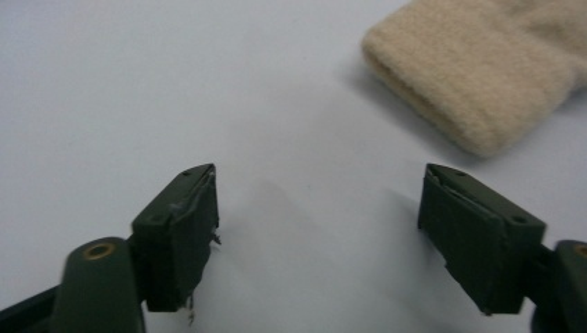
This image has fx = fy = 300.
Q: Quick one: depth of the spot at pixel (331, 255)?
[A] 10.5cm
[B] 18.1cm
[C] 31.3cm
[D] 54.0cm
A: A
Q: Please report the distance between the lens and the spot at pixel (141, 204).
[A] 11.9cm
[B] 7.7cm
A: A
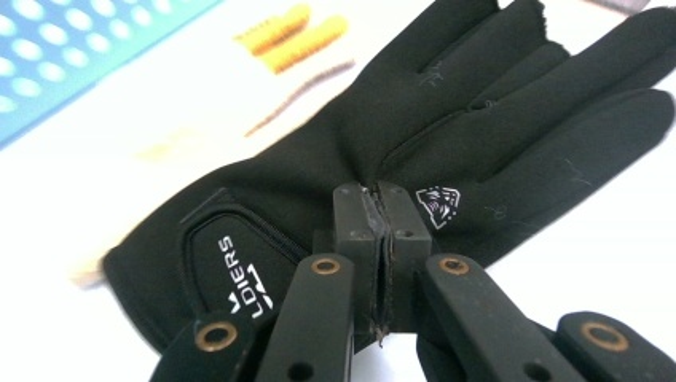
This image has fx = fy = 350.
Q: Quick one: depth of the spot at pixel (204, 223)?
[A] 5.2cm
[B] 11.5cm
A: B
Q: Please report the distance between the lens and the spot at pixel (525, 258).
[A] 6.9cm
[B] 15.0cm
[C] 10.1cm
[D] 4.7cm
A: B
